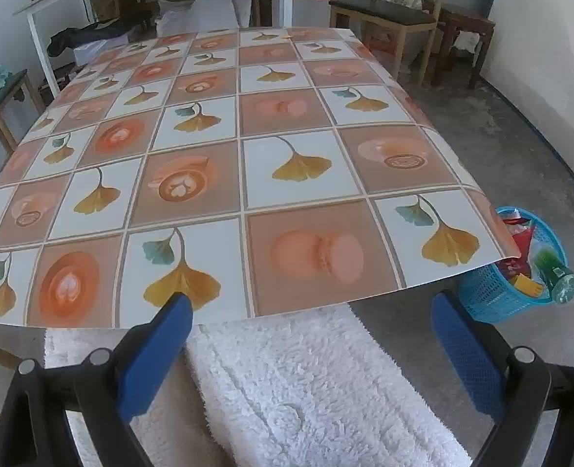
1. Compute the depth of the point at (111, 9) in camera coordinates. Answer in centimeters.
121cm
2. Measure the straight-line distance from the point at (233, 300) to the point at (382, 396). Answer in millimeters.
121mm
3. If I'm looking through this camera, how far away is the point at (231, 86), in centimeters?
36cm
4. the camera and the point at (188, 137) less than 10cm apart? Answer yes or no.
no
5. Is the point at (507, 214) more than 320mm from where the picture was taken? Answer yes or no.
yes
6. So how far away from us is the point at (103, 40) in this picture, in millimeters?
946mm
